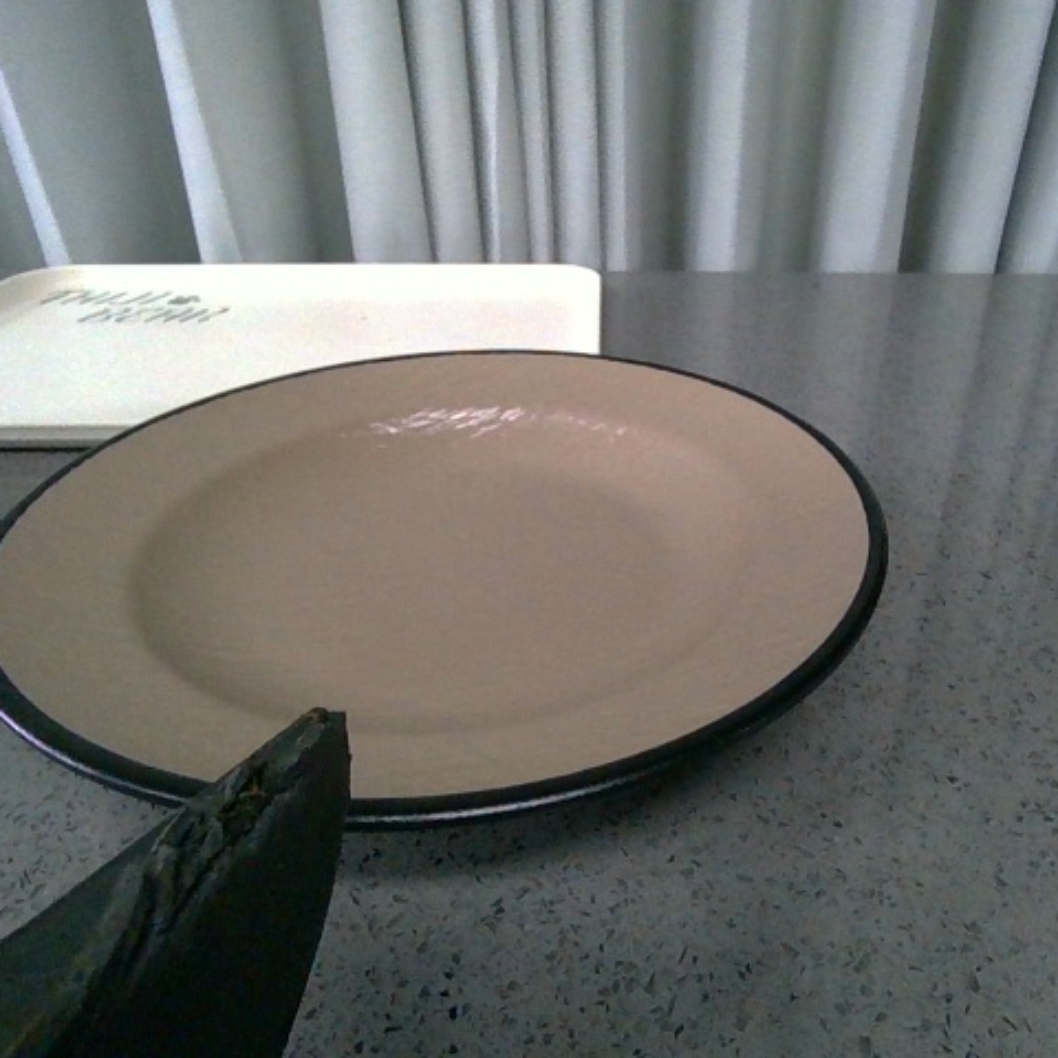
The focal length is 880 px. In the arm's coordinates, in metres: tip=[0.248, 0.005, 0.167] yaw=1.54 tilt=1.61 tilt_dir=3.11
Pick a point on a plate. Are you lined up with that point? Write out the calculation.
Plate: at (439, 552)
Where the gripper would land if it went straight down: below the picture
Gap right in the picture ≈ -0.065 m
Gap up in the picture ≈ 0.164 m
Picture right, in the arm's axes = (cos(yaw), sin(yaw)) = (cos(1.54), sin(1.54)) = (0.031, 1.000)
Picture up, in the arm's axes = (-sin(yaw), cos(yaw)) = (-1.000, 0.031)
Move = gap right · picture right + gap up · picture up = -0.065 · (0.031, 1.000) + 0.164 · (-1.000, 0.031) = (-0.166, -0.060) m
Goal = tip + move = (0.248, 0.005) + (-0.166, -0.060) = (0.082, -0.055) m
Distance to move = √((-0.166)² + (-0.060)²) = 0.177 m
Lined up (within 0.02 m)? 0.177 ≥ 0.02, so no
